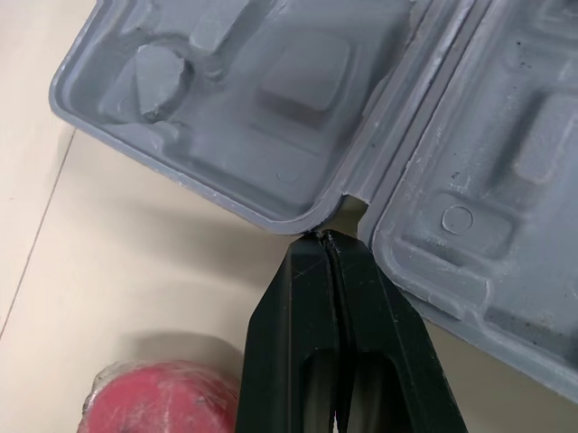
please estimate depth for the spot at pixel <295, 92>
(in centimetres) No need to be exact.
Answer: 12 cm.
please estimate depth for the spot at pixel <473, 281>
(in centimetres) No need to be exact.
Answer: 9 cm.
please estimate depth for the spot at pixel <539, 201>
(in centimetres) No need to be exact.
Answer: 9 cm.
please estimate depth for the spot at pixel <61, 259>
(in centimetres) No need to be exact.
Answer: 14 cm.
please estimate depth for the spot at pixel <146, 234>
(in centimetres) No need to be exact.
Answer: 13 cm.
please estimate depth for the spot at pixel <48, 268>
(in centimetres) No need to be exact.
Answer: 14 cm.
